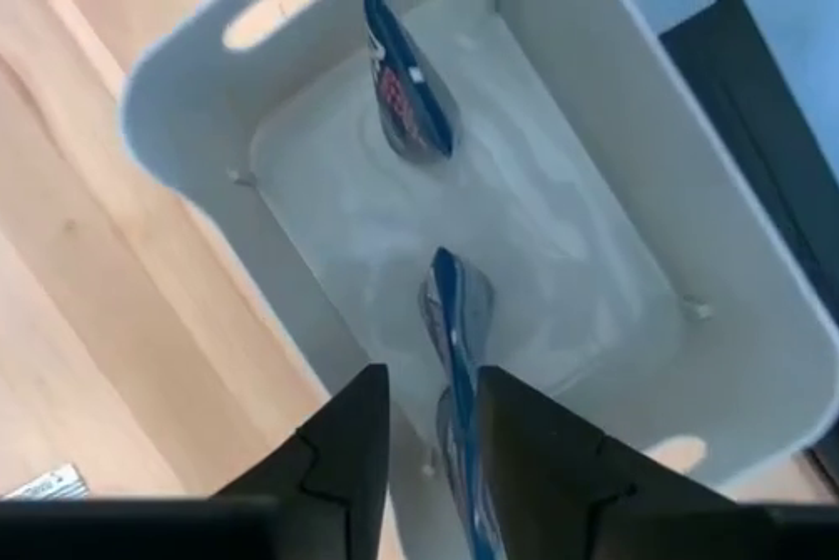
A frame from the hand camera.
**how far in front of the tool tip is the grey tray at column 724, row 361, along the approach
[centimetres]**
7.4 cm

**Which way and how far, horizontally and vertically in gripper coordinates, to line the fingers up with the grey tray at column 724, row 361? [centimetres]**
right by 10.8 cm / down by 3.2 cm

